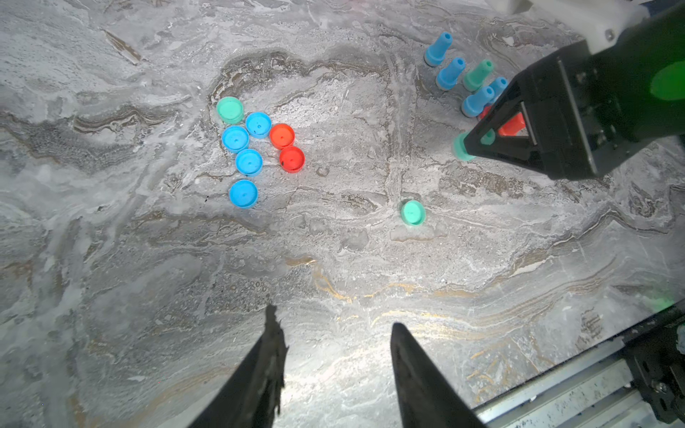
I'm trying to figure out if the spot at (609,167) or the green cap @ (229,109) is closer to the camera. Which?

spot at (609,167)

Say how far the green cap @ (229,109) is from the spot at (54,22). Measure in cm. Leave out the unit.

19.5

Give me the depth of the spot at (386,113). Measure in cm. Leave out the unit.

29.7

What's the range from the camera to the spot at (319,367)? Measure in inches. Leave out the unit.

8.4

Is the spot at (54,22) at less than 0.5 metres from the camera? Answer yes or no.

yes

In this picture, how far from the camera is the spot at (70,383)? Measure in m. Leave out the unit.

0.178

